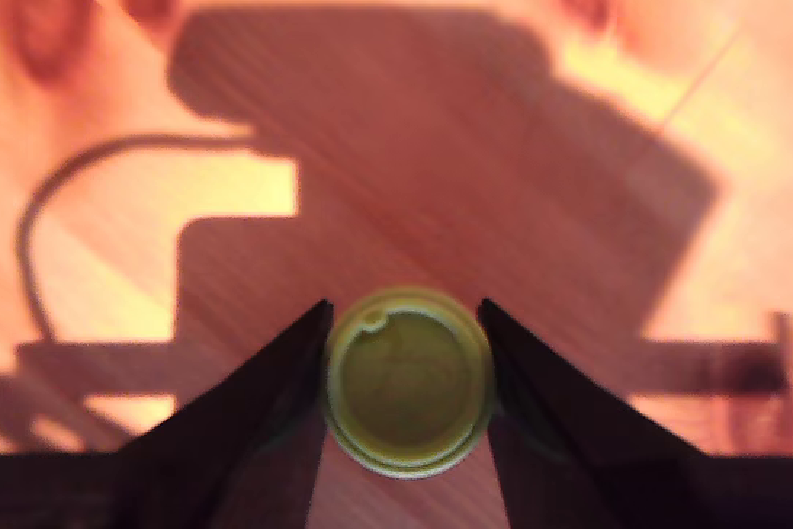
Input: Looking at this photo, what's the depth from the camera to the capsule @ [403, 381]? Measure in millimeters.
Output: I'd estimate 113 millimeters.
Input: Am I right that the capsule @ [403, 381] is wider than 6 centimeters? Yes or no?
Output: no
